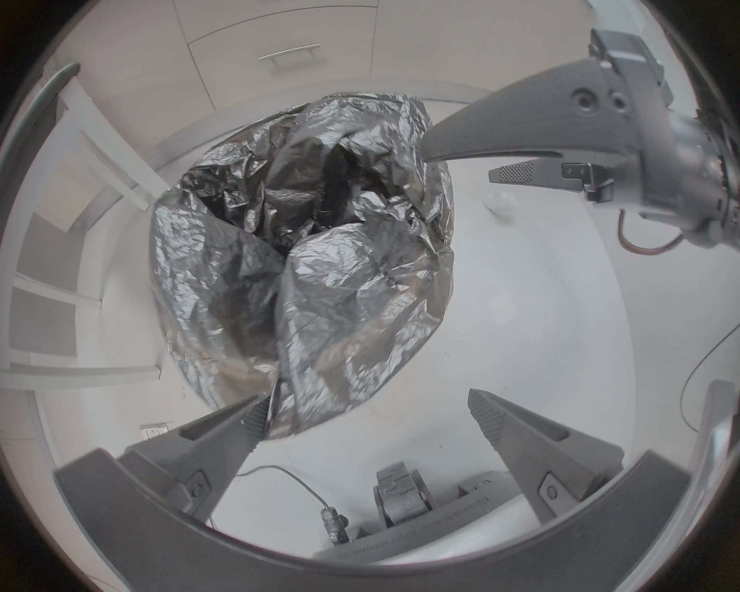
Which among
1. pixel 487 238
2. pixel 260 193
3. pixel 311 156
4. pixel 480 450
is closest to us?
pixel 311 156

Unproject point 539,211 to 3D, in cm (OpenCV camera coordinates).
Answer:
(54.5, -27.5, 48.5)

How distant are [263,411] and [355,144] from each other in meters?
0.154

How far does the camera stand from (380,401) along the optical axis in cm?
33.5

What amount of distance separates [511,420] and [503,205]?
0.528 meters

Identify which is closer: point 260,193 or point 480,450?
point 260,193

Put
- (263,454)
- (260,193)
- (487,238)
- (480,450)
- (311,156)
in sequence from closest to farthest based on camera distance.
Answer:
(311,156) < (260,193) < (263,454) < (480,450) < (487,238)

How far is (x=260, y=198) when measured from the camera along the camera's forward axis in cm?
16.0

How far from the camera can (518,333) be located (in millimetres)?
393

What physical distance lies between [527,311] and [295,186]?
0.532m

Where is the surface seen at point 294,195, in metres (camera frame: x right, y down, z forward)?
(-0.064, -0.087, 0.153)

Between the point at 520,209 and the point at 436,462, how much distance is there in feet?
2.263

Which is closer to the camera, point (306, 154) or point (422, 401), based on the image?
point (306, 154)

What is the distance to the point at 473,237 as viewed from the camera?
0.429 meters

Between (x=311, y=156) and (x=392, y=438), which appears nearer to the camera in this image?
(x=311, y=156)

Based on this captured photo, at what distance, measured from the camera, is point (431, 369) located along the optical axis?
1.166 ft

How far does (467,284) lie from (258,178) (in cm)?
40.6

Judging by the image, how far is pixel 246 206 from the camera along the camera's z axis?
0.157m

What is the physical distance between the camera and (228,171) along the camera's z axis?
0.447ft

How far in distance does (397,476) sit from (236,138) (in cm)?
47.4

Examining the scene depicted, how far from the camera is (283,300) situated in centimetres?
11.2

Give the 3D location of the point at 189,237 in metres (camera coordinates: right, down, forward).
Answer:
(-0.124, -0.041, 0.105)

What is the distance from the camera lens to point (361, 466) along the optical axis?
30.5cm
